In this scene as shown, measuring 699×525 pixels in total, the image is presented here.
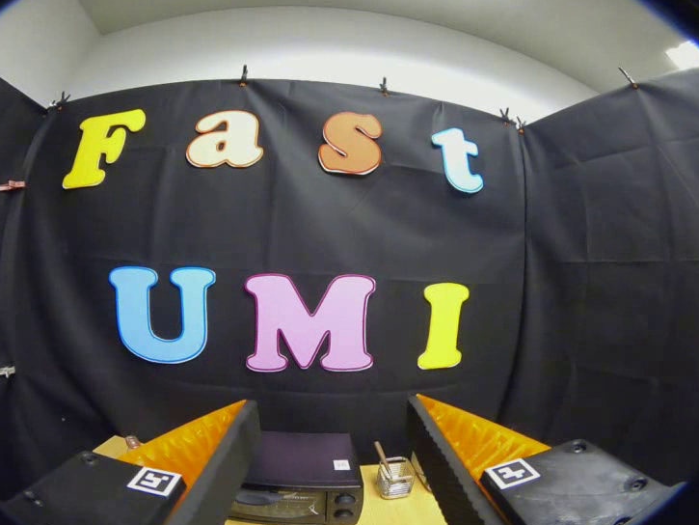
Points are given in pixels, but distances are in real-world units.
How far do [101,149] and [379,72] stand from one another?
1120 mm

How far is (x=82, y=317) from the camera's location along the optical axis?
67.2 centimetres

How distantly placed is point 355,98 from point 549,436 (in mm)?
1495

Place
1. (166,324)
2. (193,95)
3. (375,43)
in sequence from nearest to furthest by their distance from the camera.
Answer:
(166,324) < (193,95) < (375,43)

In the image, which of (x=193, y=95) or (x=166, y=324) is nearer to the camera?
(x=166, y=324)

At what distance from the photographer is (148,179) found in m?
0.79

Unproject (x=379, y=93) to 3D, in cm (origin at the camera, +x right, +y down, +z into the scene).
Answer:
(12.1, -73.2, 102.8)

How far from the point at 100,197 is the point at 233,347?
2.239 ft

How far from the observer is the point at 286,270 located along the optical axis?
84.0 cm

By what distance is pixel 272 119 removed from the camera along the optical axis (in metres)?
0.90

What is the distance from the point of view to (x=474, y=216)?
1009mm

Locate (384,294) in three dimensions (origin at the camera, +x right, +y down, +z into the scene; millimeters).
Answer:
(99, 104, 887)

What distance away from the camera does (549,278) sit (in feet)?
3.02

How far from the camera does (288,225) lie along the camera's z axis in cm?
86.2

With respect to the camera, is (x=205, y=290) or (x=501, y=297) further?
(x=501, y=297)

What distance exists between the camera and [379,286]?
0.89 m

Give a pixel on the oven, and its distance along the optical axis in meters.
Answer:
[298, 497], 0.382 meters

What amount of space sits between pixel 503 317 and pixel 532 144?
0.82 metres
